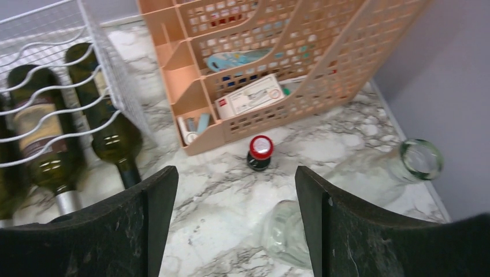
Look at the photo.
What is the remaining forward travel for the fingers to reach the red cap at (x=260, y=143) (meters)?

approx. 0.145 meters

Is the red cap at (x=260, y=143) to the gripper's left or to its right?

right

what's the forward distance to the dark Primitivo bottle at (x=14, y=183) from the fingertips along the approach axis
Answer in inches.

approx. 4.0 inches

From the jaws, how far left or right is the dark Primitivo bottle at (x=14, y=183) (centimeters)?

left by 32.9 centimeters

